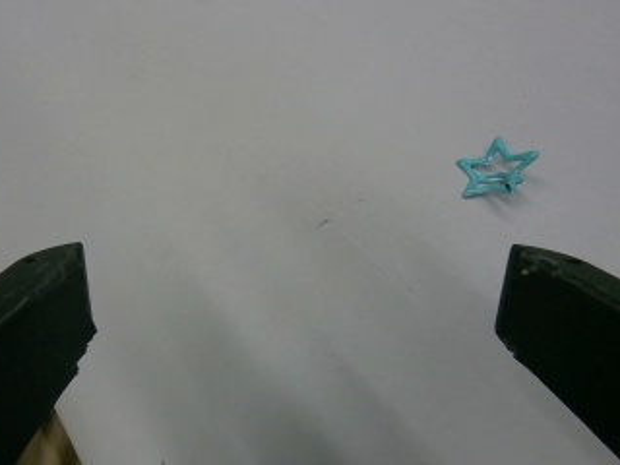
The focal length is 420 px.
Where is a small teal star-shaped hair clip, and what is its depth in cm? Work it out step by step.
Position in the image: (487, 183)
Endpoints: (496, 138), (499, 192)
Size in pixels = √((499 - 496)² + (192 - 138)²) = 54 px
Real size ≈ 2.3 cm
Distance from the camera = focal length × real size / size in pixels = 420 × 2.3 / 54 = 17.9 cm
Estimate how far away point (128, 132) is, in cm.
21.5
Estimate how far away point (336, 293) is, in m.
0.156
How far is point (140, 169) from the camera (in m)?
0.201
